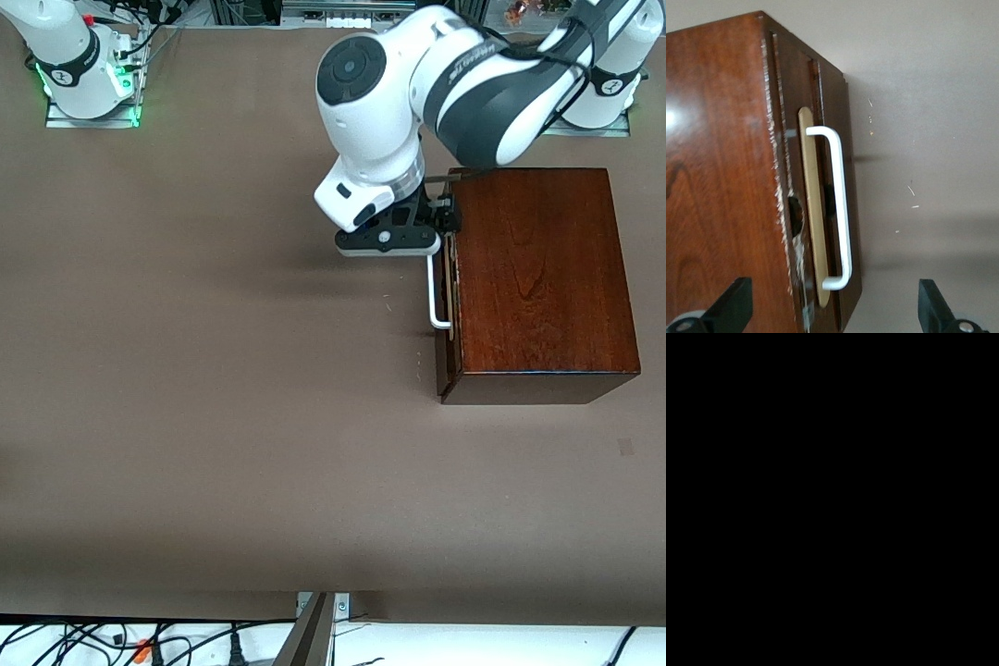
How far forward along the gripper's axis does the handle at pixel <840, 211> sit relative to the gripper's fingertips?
About 4.5 in.

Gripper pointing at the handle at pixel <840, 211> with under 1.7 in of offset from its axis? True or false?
True.

